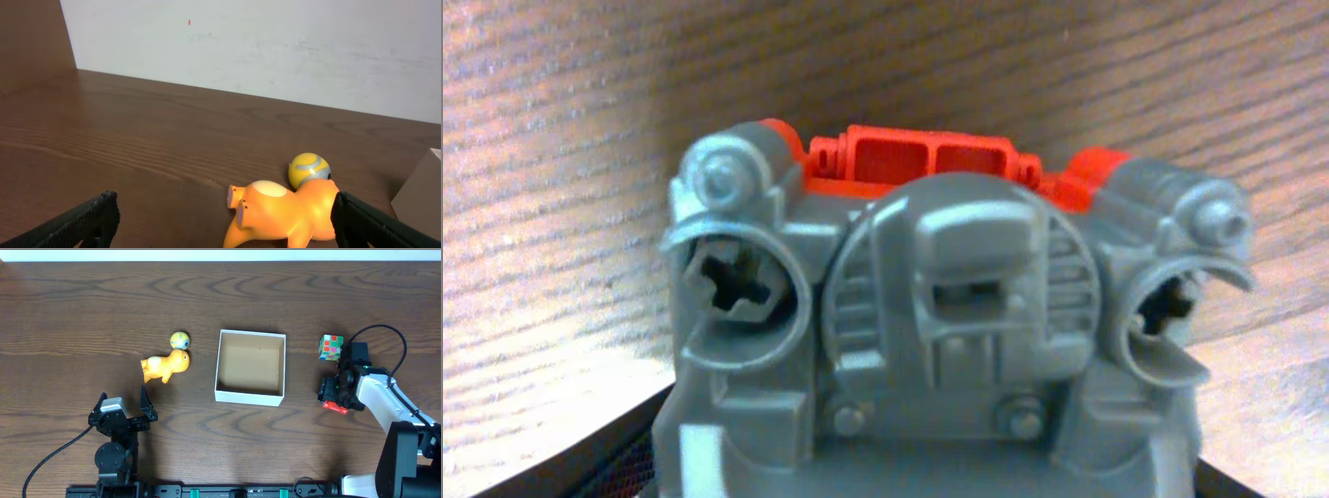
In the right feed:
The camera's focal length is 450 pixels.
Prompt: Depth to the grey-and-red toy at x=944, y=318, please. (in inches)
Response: 2.4 inches

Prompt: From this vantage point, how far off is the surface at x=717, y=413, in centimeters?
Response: 6.1 centimeters

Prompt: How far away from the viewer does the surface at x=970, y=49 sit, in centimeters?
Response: 8.6 centimeters

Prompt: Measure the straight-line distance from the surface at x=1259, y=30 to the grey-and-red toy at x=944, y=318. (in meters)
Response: 0.089 meters

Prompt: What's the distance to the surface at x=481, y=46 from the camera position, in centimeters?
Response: 8.1 centimeters

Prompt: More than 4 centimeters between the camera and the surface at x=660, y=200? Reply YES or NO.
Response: YES

